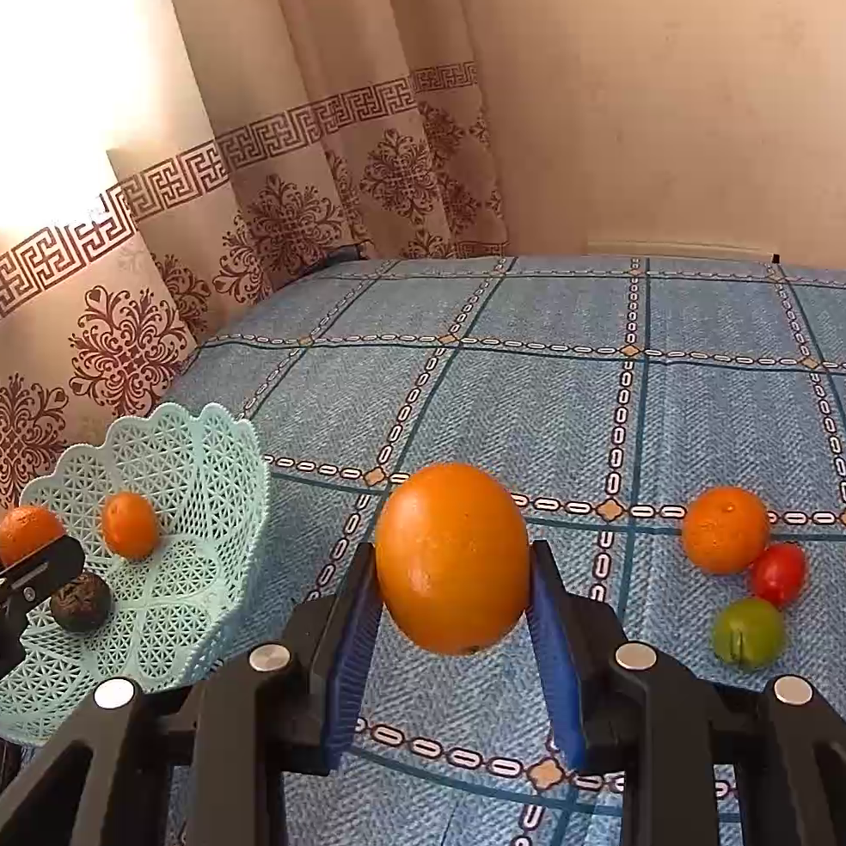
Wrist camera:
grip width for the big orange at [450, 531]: 3.1 cm.
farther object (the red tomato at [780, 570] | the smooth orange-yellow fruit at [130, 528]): The smooth orange-yellow fruit.
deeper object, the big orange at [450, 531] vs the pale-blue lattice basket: The pale-blue lattice basket.
